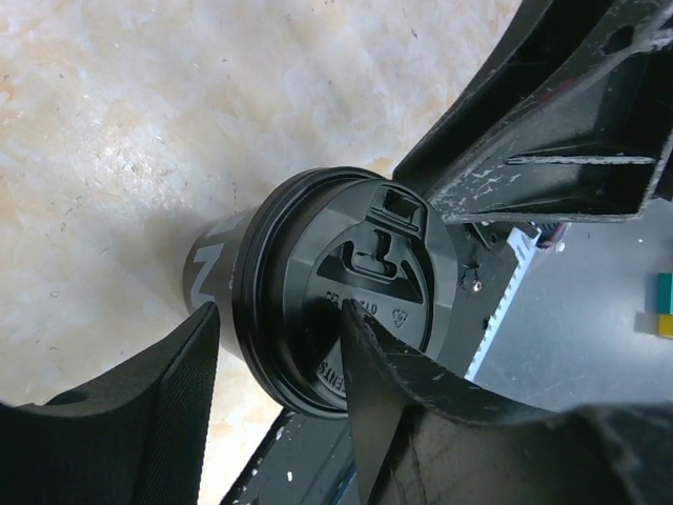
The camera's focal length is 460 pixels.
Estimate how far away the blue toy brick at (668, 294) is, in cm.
56.1
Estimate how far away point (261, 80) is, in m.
0.25
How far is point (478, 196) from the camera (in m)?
0.17
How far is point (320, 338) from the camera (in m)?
0.14
